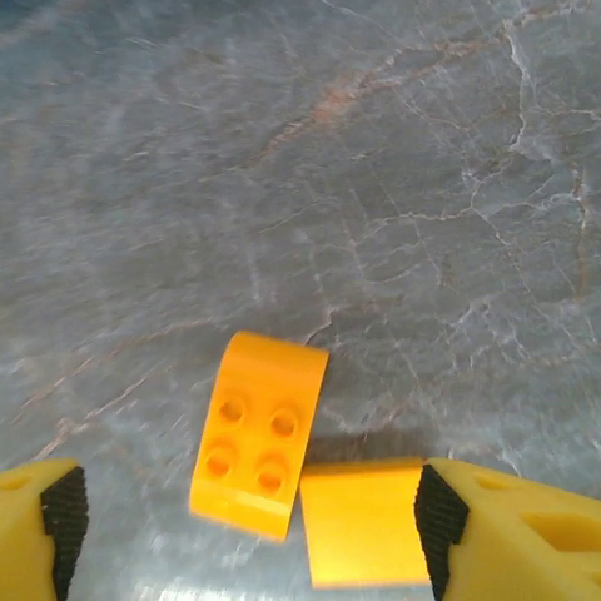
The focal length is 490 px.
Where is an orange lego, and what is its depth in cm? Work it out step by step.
Pixel: (267, 387)
Edge pixels: (234, 526), (278, 341)
Size in pixels = sqrt((278 - 234)**2 + (526 - 341)**2) = 190 px
Physical size ~ 5.9 cm
Distance from the camera = focal length * physical size / size in pixels = 490 * 5.9 / 190 = 15.2 cm
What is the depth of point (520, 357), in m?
0.153
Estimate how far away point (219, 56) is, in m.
0.181
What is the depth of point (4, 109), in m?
0.197
